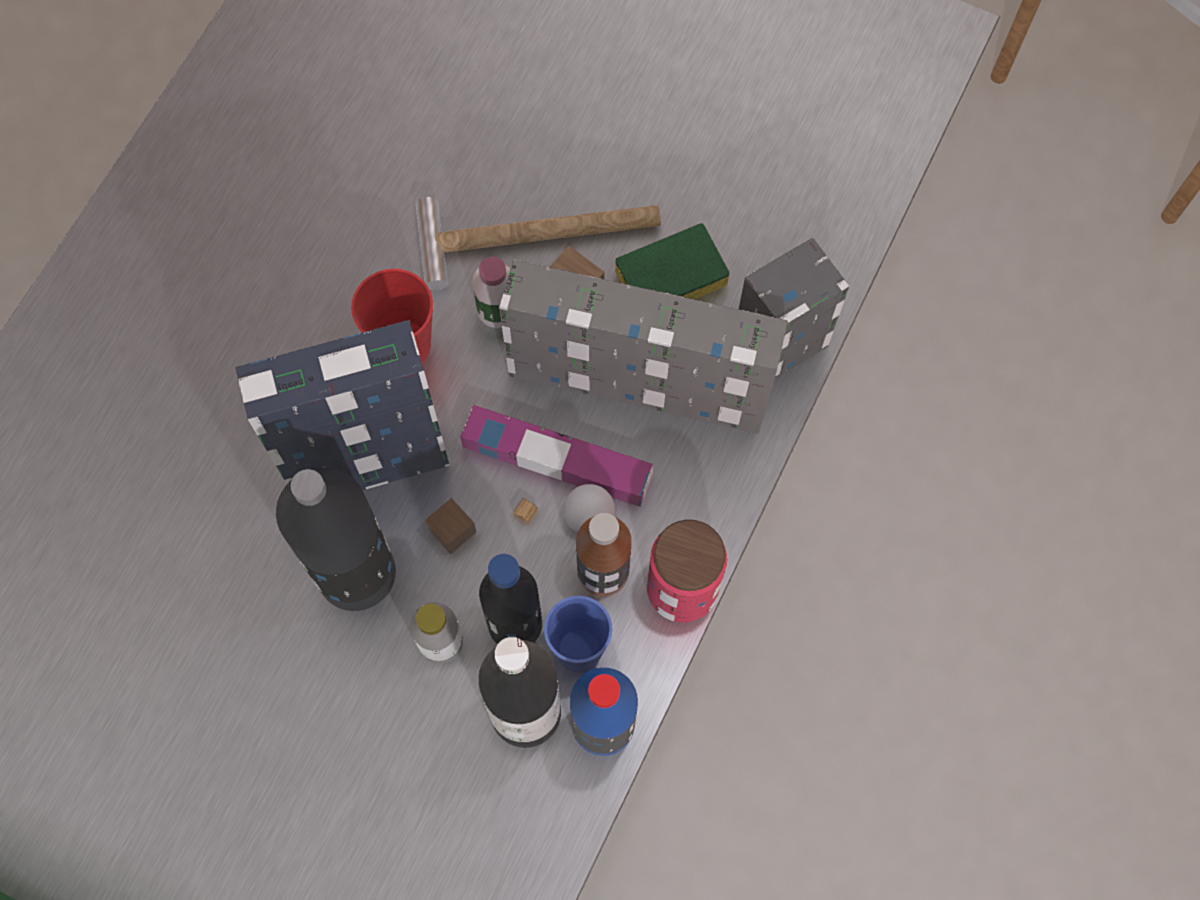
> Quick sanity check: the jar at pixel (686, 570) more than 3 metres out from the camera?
no
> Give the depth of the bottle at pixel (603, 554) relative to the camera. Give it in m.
1.59 metres
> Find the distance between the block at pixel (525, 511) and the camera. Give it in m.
1.73 metres
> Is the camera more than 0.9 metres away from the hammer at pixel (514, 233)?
yes
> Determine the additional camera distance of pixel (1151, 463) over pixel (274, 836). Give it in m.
0.85 metres
